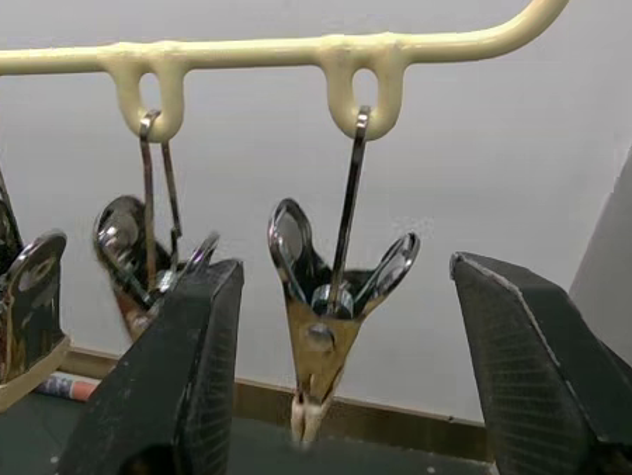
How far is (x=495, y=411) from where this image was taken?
3.54 inches

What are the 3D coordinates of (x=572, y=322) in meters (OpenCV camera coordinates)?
(0.035, 0.011, 0.076)

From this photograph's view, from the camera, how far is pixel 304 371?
0.534 feet

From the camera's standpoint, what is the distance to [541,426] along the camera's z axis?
0.237ft

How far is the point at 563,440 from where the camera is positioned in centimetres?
6.7

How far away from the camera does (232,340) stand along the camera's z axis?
90 millimetres

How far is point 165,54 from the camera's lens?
15.8 cm

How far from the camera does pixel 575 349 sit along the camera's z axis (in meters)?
0.071

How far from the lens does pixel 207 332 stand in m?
0.075

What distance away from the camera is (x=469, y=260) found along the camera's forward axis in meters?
0.101

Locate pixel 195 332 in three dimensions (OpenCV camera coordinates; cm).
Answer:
(-1.6, 1.3, 7.4)
